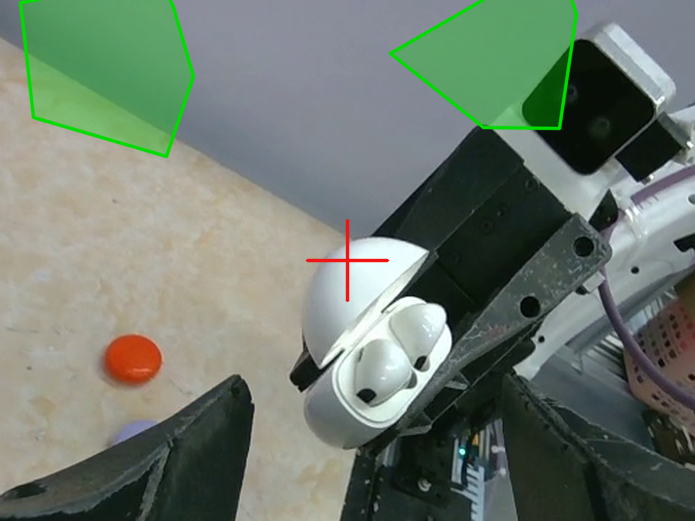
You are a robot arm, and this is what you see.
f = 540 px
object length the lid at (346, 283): 0.034 m.
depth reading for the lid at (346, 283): 0.122 m.
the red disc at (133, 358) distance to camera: 0.487 m.
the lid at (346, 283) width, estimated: 0.019 m.
